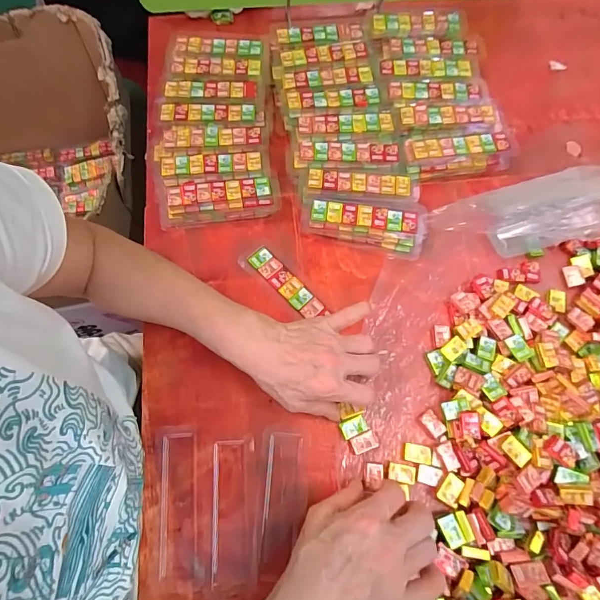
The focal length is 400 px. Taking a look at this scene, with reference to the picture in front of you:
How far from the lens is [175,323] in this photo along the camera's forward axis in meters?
0.382

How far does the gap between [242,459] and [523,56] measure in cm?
69.8

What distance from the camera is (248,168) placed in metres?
0.486

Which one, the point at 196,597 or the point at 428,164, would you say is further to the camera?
the point at 428,164

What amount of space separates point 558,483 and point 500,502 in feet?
0.188

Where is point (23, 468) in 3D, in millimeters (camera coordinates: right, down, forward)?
(-164, 100, 226)

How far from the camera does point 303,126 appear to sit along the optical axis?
51.5 cm

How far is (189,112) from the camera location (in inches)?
20.08

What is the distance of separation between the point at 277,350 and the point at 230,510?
163 mm

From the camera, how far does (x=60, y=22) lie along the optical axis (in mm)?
703

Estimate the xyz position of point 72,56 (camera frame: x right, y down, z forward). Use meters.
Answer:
(-0.451, -0.481, 0.768)

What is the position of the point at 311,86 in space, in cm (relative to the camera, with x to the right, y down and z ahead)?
(1.3, -28.3, 53.9)

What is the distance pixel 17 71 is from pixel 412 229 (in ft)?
2.913

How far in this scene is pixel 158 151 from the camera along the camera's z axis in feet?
1.638

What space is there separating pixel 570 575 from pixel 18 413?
0.448m

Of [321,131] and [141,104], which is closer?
[321,131]

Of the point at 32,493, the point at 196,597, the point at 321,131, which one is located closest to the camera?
the point at 32,493

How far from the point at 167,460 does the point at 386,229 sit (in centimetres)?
33.9

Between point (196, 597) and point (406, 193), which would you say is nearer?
point (196, 597)

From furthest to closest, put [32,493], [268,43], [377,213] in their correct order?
[268,43] → [377,213] → [32,493]

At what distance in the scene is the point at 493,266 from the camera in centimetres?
48.9

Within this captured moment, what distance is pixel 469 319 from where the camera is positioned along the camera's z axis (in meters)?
0.448

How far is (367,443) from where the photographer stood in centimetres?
39.9
